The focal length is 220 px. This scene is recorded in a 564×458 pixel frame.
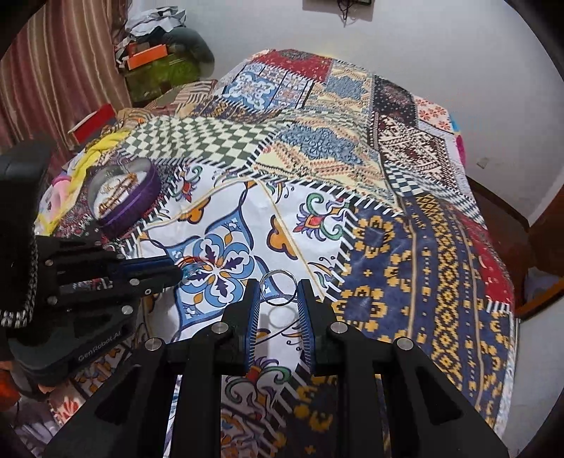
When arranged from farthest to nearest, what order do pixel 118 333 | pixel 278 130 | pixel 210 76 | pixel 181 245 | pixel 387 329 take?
pixel 210 76 → pixel 278 130 → pixel 181 245 → pixel 387 329 → pixel 118 333

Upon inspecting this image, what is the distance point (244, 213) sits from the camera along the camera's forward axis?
196 mm

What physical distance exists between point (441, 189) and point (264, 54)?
700mm

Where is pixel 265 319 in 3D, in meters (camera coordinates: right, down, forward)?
(-0.008, 0.067, 0.160)

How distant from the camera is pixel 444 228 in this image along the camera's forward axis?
16.6 centimetres

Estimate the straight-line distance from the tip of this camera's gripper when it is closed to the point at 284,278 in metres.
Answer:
0.05

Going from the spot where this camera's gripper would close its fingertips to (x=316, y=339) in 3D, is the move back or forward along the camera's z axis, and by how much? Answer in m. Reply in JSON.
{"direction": "back", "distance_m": 0.056}

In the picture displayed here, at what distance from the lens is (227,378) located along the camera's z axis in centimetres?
12.5

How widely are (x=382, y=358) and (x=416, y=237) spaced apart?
136 mm

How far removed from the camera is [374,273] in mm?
159

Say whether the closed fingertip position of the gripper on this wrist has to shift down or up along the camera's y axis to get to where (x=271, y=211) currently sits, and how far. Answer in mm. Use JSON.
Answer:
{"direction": "up", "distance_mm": 55}

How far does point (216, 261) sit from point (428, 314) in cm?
17.8

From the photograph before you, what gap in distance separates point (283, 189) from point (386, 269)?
11.5cm

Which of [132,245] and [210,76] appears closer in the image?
[132,245]

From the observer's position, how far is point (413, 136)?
0.43 metres

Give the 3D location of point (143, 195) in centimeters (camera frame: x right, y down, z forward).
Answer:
(-14.5, -4.1, 20.6)

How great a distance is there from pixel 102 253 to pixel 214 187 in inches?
4.85

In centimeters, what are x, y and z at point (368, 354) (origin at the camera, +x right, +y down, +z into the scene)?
(3.1, 4.0, 5.9)

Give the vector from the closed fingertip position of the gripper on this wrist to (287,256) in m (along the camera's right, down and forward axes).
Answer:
(0.010, -0.017, 0.054)

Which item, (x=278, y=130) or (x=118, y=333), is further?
(x=278, y=130)

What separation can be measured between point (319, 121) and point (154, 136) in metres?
0.28

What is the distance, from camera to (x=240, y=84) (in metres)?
0.46

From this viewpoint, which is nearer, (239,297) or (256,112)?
(239,297)

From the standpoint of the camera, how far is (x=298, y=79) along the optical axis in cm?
50.9

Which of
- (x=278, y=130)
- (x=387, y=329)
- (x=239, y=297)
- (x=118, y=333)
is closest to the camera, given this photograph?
(x=118, y=333)

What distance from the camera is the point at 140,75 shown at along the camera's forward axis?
100.8cm

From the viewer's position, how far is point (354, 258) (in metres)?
0.18
